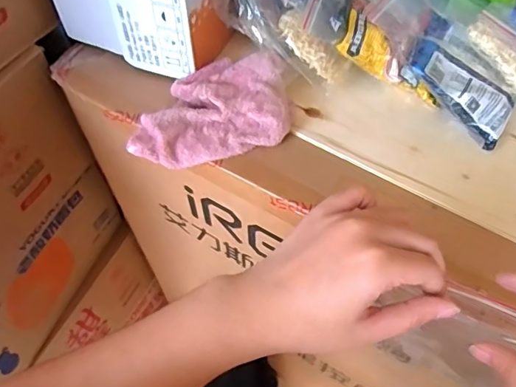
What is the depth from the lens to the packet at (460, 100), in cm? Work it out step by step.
Edge pixels: (415, 41), (503, 132)
Real size parallel to the image plane ~ 13.2 cm
Size in the image = sqrt((503 - 415)**2 + (132 - 41)**2) = 127 px
Focal length ~ 480 px
Distance from the camera = focal length * real size / size in the image = 480 * 13.2 / 127 = 49.9 cm
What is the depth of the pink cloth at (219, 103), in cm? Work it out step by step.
Edge pixels: (125, 146), (291, 104)
Real size parallel to the image plane ~ 17.9 cm
Size in the image = sqrt((291 - 125)**2 + (146 - 104)**2) = 171 px
Distance from the camera = focal length * real size / size in the image = 480 * 17.9 / 171 = 50.2 cm
